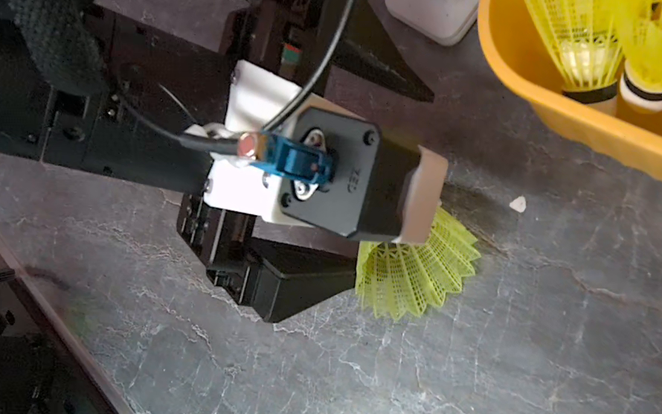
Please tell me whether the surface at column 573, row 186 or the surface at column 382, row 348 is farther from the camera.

The surface at column 382, row 348.

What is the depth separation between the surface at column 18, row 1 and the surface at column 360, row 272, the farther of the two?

11.3 cm.

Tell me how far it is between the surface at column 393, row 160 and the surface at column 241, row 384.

21.8 cm.

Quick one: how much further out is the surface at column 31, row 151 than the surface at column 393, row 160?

4.7 cm.

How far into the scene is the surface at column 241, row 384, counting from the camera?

32.4 cm.

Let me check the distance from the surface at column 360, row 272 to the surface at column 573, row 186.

11.8 cm.

